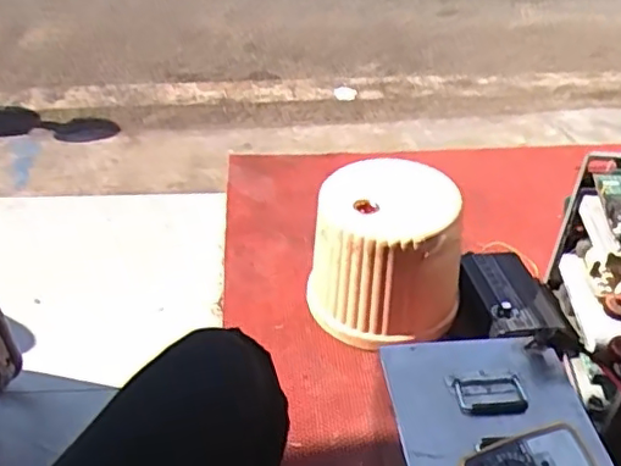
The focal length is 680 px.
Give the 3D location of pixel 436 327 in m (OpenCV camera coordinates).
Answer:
(0.225, 0.170, 1.228)

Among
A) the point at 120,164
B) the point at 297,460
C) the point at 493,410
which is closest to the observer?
the point at 493,410

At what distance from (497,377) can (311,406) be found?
1.060 ft

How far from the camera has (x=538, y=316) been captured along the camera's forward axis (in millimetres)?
1252

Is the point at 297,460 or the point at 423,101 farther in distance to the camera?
the point at 423,101

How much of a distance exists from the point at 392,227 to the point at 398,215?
0.097 feet

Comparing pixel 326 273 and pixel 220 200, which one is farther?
pixel 220 200

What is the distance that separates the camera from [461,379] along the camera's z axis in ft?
3.17

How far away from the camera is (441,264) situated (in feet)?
3.80

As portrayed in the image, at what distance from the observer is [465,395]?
0.95 meters

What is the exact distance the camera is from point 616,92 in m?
2.10

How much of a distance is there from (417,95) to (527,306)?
1027 mm

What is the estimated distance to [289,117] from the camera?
2.03 m

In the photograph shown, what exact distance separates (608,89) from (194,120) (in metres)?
1.27

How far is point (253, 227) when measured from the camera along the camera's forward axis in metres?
1.51

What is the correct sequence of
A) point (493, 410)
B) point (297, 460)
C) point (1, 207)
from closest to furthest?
point (493, 410) < point (297, 460) < point (1, 207)

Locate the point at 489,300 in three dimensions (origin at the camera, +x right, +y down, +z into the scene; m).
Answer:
(0.337, 0.127, 1.287)

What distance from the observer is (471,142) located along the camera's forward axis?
186.2 centimetres

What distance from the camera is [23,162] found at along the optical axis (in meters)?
1.84

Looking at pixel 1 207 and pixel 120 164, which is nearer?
pixel 1 207

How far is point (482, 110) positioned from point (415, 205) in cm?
100.7

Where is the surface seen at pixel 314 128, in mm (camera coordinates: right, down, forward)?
(10, -304, 1982)

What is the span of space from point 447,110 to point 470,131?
17.3 cm
